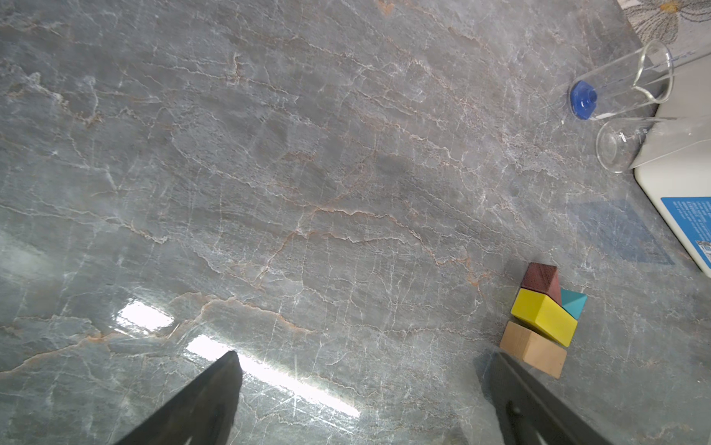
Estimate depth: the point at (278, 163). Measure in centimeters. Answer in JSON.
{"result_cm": 19.8}
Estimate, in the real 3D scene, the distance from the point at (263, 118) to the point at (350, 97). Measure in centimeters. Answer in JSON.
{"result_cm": 7.3}
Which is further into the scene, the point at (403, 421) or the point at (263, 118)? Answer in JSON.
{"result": "point at (403, 421)"}
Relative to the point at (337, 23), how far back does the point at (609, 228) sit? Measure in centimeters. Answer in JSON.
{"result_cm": 12.3}
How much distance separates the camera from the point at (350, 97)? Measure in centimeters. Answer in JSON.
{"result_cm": 21.5}
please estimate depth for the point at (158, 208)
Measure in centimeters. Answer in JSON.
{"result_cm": 17.4}
